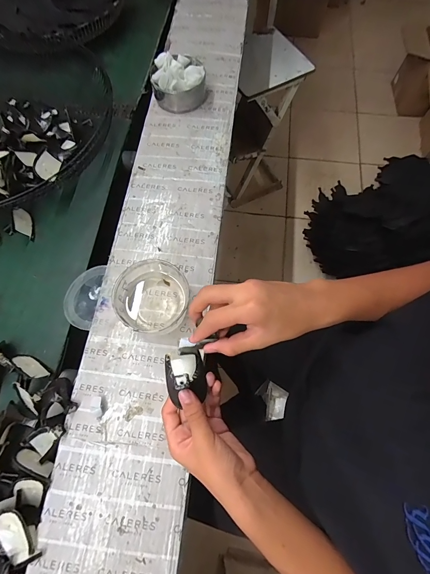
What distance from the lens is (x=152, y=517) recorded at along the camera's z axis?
1.360 ft

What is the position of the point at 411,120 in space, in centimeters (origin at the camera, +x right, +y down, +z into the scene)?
(119.8, -101.5, 183.4)

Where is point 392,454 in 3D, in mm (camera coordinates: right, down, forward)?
(139, 131, 236)

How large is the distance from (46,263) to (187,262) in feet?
0.907

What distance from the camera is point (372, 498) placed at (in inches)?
9.89

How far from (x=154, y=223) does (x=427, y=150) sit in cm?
178.0

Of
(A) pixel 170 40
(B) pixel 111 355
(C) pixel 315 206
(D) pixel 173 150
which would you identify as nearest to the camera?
(B) pixel 111 355

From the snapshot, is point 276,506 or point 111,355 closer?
point 276,506

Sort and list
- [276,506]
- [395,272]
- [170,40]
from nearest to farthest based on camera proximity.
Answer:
1. [276,506]
2. [395,272]
3. [170,40]

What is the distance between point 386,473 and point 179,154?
2.062 ft

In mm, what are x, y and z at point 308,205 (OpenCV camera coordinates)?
(490, -430, 1581)

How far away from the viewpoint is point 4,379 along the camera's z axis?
0.497 metres

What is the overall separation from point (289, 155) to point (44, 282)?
161.2 centimetres

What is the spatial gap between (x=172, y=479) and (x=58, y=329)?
1.038 ft

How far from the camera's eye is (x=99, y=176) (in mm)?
649

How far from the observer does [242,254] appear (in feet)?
5.015

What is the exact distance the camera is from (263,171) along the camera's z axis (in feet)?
5.226

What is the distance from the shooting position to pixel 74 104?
27.90 inches

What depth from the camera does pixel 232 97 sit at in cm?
70.9

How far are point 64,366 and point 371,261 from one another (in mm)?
1236

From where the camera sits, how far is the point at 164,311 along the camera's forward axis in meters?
0.511

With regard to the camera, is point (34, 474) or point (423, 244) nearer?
point (34, 474)
